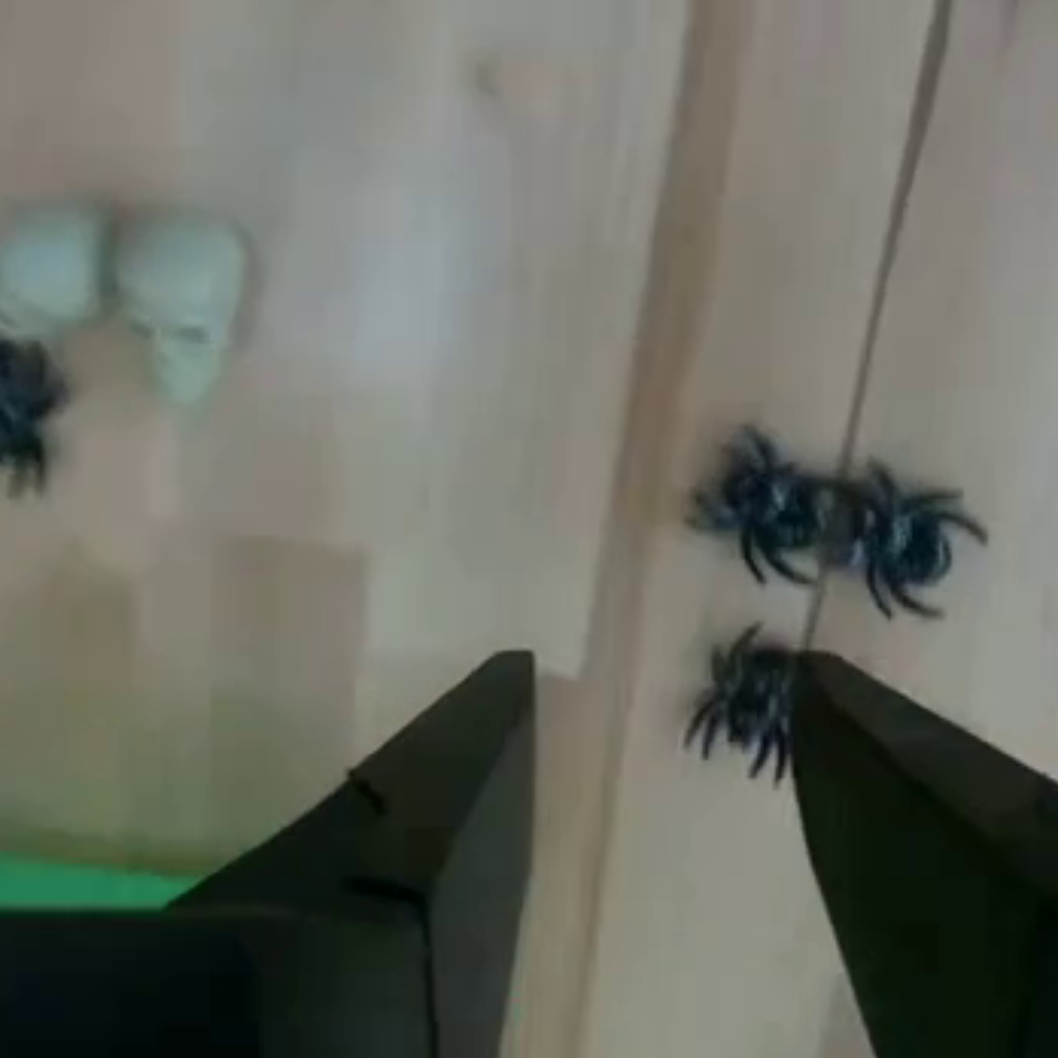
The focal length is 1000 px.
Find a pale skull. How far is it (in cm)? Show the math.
Position in the image: (183, 247)
Opposite edges: (155, 380), (194, 214)
Size in pixels = sqrt((194 - 155)^2 + (380 - 214)^2) = 171 px
Physical size ≈ 2.9 cm
Distance from the camera = focal length * physical size / size in pixels = 1000 * 2.9 / 171 = 17.0 cm
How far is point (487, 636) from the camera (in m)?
0.195
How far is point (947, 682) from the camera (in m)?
0.205
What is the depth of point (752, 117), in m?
0.178
